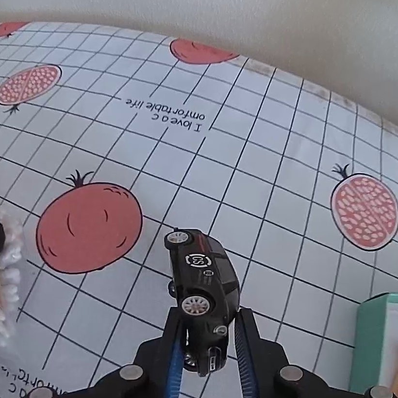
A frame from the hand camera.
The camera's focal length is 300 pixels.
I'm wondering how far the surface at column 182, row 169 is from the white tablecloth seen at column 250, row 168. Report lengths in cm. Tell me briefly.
About 4.8cm.

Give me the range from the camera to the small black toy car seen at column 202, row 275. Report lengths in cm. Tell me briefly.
11.1cm or so.

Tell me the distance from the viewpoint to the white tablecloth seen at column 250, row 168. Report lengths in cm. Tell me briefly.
21.1cm or so.

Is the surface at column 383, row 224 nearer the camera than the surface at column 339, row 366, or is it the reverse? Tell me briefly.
The surface at column 339, row 366, I think.

